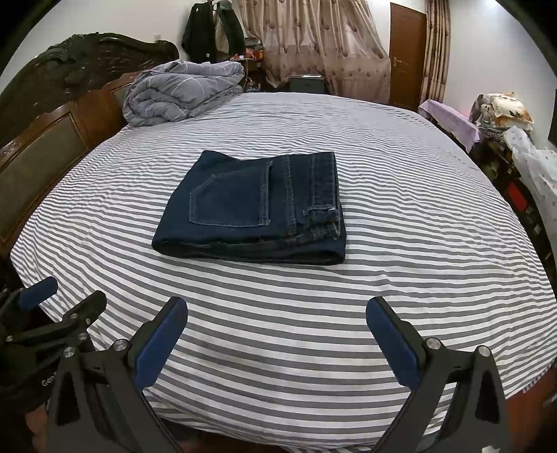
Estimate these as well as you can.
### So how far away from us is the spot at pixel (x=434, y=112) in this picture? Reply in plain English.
Close to 72.1 in.

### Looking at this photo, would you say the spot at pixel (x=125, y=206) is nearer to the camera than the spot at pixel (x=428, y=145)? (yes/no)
yes

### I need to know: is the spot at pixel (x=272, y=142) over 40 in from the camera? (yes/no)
no

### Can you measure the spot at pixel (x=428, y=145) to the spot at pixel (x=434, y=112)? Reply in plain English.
Roughly 85.1 in.

